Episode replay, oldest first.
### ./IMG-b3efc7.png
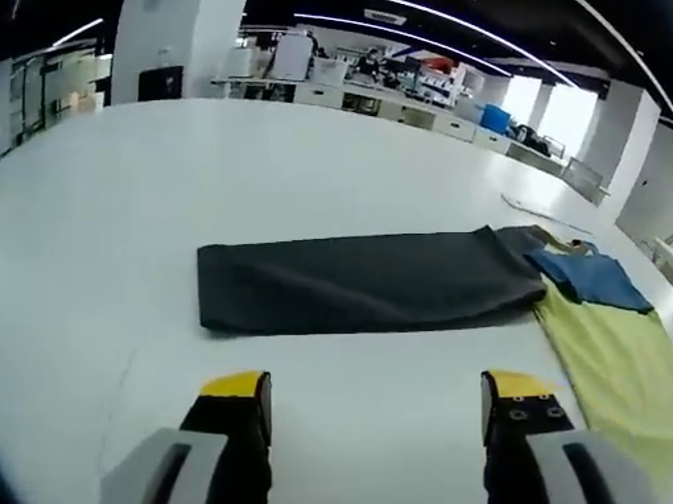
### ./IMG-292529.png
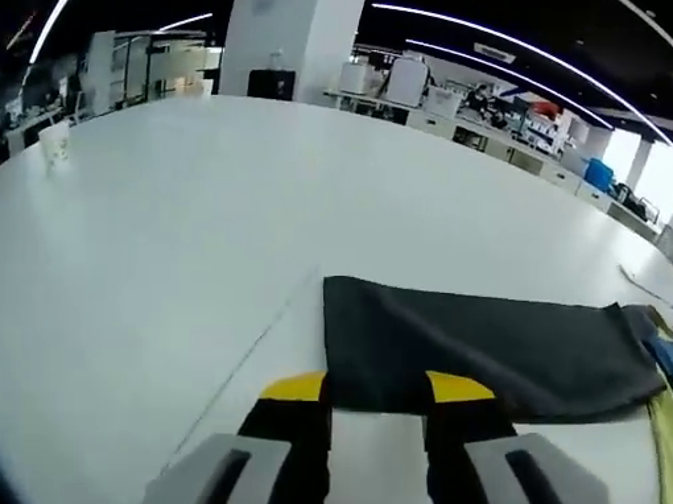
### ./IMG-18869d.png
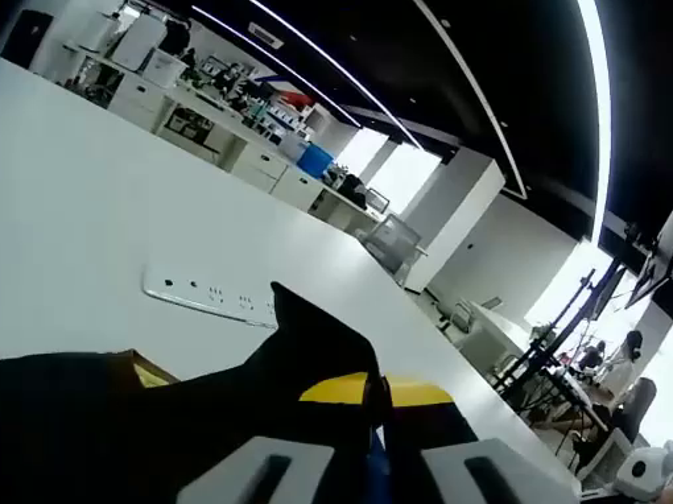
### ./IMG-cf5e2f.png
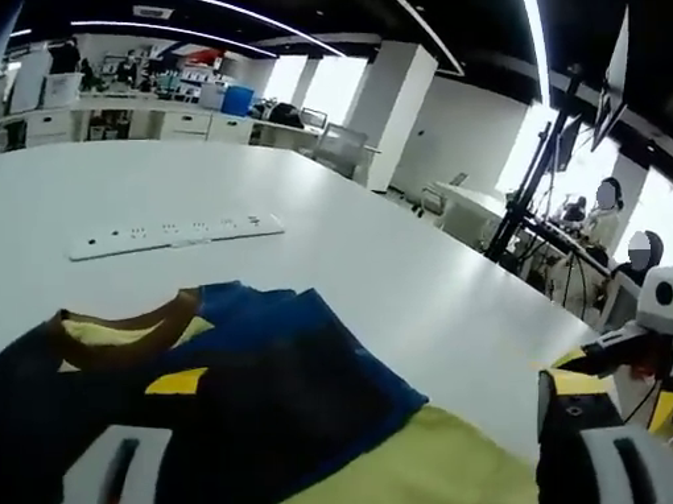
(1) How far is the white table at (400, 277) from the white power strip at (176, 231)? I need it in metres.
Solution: roughly 0.297 meters
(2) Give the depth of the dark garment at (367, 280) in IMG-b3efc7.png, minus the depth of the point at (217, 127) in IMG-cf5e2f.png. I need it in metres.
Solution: -1.668 meters
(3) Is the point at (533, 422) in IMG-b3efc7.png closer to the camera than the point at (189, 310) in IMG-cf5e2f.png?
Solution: yes
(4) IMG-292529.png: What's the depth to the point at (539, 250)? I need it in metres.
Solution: roughly 0.297 meters
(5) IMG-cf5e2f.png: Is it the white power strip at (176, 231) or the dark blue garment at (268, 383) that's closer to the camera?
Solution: the dark blue garment
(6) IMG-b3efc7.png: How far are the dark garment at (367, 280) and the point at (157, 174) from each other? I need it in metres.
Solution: roughly 0.319 meters
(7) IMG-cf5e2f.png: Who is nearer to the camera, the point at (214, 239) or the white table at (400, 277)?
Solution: the point at (214, 239)
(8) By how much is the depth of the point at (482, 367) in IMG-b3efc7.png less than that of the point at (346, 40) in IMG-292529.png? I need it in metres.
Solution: 2.066 meters
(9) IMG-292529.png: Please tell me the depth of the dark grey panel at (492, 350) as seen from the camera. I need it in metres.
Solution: roughly 0.157 meters
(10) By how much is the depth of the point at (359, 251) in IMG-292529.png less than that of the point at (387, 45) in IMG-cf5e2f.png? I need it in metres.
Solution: 3.326 meters
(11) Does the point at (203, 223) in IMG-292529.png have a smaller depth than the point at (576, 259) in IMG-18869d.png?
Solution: yes
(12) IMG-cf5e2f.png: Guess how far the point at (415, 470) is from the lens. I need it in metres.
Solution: roughly 0.129 meters
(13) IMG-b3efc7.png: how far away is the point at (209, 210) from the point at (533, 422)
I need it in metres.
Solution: roughly 0.299 meters
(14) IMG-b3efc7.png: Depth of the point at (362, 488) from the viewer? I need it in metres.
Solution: roughly 0.096 meters
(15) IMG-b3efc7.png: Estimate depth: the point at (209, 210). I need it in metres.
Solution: roughly 0.265 meters
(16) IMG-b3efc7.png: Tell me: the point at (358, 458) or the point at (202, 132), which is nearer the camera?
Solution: the point at (358, 458)
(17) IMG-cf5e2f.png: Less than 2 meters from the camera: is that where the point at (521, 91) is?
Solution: no
